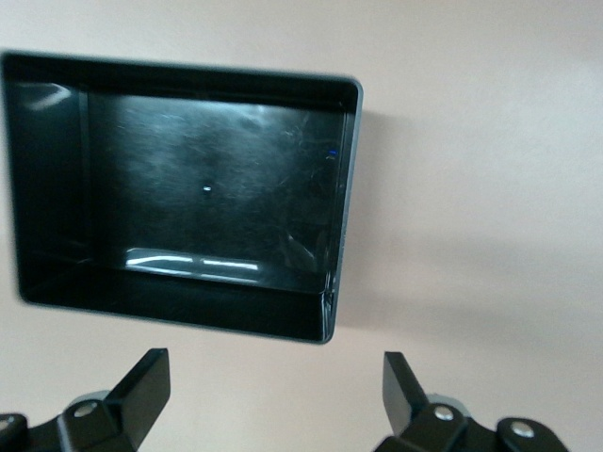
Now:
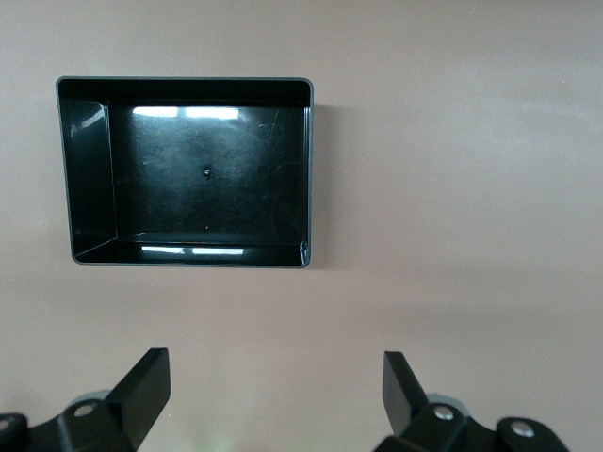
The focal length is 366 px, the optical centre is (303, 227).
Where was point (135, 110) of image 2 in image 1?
[117, 100]
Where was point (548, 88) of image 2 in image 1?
out of view
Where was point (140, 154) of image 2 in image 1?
[122, 158]
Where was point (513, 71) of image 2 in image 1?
out of view
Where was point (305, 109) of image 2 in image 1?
[346, 116]
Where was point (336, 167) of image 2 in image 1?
[380, 198]
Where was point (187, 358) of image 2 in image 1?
[169, 413]
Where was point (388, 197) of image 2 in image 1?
[446, 244]
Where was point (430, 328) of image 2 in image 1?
[479, 414]
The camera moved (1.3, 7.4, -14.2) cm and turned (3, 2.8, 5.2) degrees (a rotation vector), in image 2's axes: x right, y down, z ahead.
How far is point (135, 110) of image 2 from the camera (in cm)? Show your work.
Same point in image 1: (117, 100)
Lens distortion: small
With the camera's turn undone = (117, 100) rotated by (-3, -2.8, -5.2) degrees = (87, 136)
Disparity in x = 87 − 135 = -48 px
Pixels from centre = 87 − 303 = -216 px
Depth = (focal length × move right − pixels from centre × move ahead) / disparity = (366 × 1.3 − (-216) × (-14.2)) / (-48) = (475.8 − 3067.2) / (-48) = -2591.4 / (-48) = 54.0 cm
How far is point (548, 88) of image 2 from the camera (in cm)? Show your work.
Same point in image 1: out of view, so can't triangulate
Depth by eye ≈ 53.5 cm
